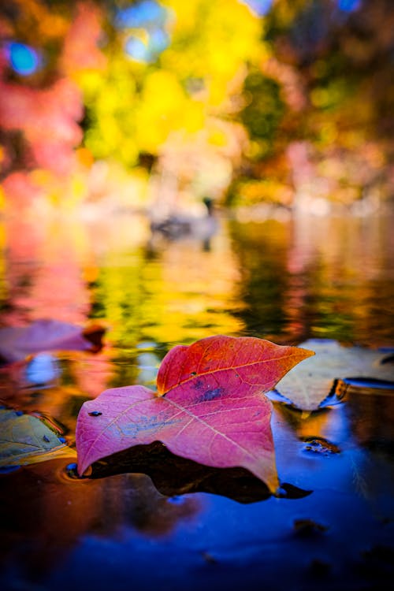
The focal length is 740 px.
Guess how far the floating leaf located at (197, 407) is from the lens. Answer in mm. Roughly is fine. Tell me briefly. -> Depth: 262 mm.
What is the direct line distance between the floating leaf located at (197, 407) and the small debris in water located at (320, 446) (mm)? Roughly is fine. Answer in a sentence. -> I get 49 mm.
Which lies at a shorter distance from the camera: point (336, 499) or the small debris in water located at (320, 446)? Tell me briefly. -> Looks like point (336, 499).
